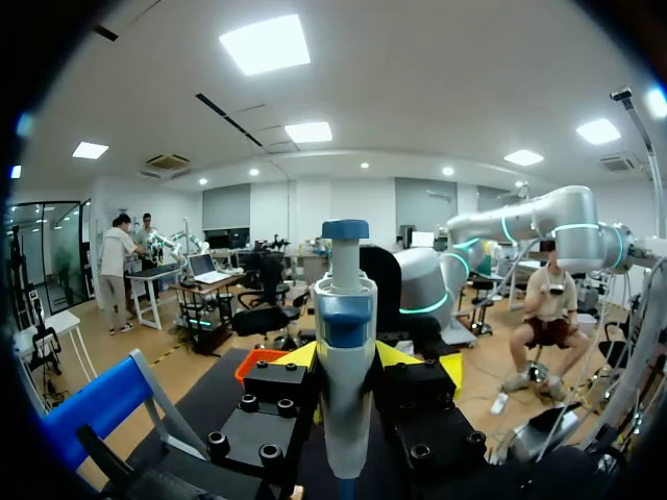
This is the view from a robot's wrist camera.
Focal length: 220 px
Query: Give me the depth of the point at (265, 84). (Unit: metres) Round it.
Result: 1.5 m
Query: What distance is there between the point at (502, 378) and the point at (265, 84) in metres? Round it.
Result: 3.5 m
Query: Give me the range from the camera to the point at (400, 120). (Unit: metres) Round it.
Result: 2.4 m
Query: Is it the point at (232, 234) or the point at (507, 408) that's farther from the camera?
Result: The point at (232, 234)
Query: Please identify which of the point at (480, 341) and the point at (502, 378) is nearest the camera.
Result: The point at (502, 378)
